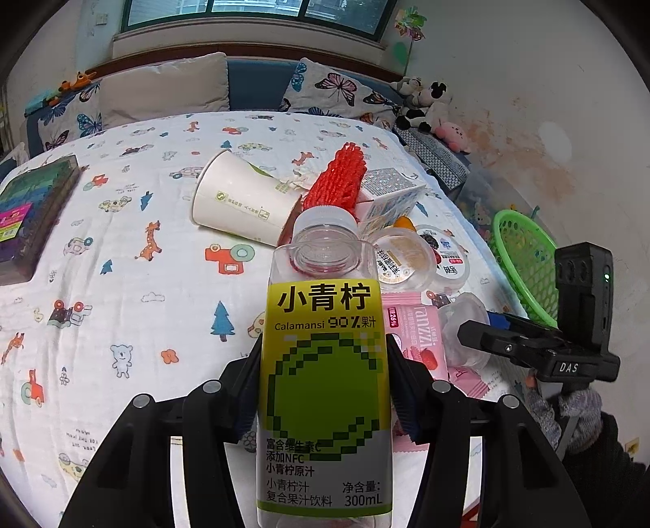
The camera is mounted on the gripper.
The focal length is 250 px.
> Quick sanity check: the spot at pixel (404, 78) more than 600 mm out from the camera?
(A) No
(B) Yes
B
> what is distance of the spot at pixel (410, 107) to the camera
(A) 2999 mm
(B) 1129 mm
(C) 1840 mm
B
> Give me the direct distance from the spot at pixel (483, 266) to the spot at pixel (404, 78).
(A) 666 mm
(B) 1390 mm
B
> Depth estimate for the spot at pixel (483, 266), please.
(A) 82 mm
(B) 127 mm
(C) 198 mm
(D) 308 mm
D
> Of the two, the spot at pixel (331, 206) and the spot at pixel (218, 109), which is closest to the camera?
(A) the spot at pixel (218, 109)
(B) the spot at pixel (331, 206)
B
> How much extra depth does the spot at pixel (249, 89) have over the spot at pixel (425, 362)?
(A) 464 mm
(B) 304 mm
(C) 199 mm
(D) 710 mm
D
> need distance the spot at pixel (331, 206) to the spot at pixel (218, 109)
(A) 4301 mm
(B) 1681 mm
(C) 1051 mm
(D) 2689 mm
C
